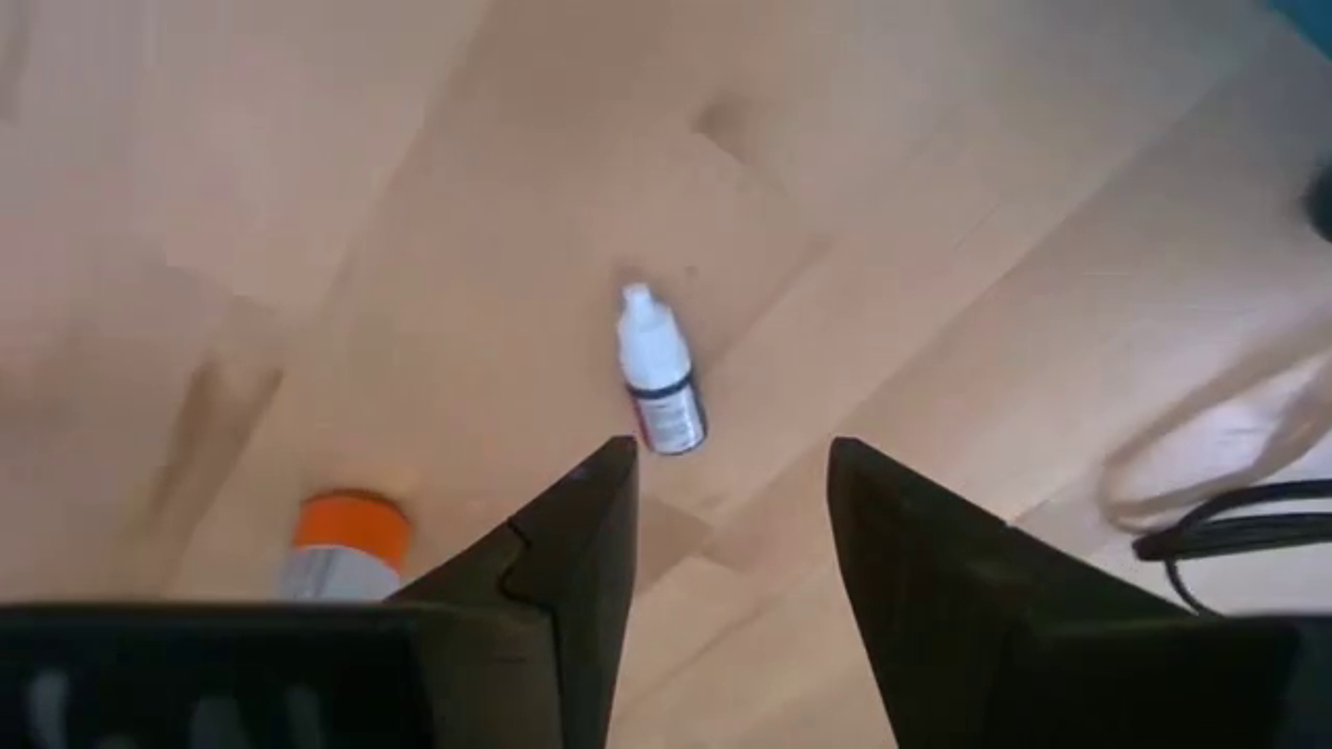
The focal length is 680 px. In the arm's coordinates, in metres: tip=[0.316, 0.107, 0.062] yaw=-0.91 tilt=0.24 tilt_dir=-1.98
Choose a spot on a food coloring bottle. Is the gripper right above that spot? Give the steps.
Food coloring bottle: pixel (660, 392)
Spot straight below the gripper: (672, 285)
Offset right in the image ≈ -0.005 m
Offset up in the image ≈ -0.023 m
Image right, in the arm's axes = (cos(yaw), sin(yaw)) = (cos(-0.91), sin(-0.91)) = (0.614, -0.790)
Image up, in the arm's axes = (-sin(yaw), cos(yaw)) = (0.790, 0.614)
Move = offset right · image right + offset up · image up = -0.005 · (0.614, -0.790) + (-0.023) · (0.790, 0.614) = (-0.021, -0.010) m
Target = tip + move = (0.316, 0.107) + (-0.021, -0.010) = (0.295, 0.097) m
Length of the move = √((-0.021)² + (-0.010)²) = 0.023 m
Lined up (within 0.02 m)? 0.023 ≥ 0.02, so no
